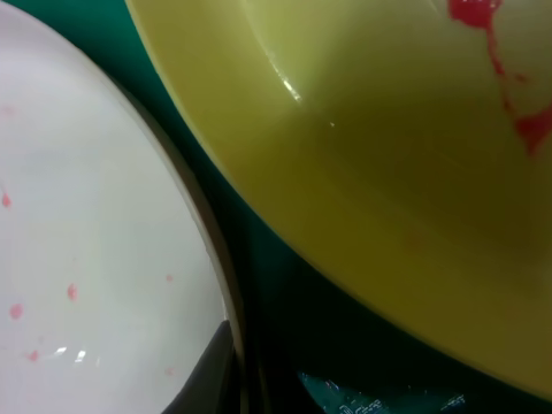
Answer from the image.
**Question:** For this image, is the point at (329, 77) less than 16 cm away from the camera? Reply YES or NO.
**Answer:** YES.

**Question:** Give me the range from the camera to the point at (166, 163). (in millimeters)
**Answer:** 90 mm.

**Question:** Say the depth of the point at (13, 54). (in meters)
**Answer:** 0.101 m.

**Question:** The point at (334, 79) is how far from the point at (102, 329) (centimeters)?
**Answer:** 10.0 cm.

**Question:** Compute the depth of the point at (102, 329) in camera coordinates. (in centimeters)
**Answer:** 11.4 cm.

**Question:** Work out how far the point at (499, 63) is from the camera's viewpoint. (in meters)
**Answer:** 0.064 m.

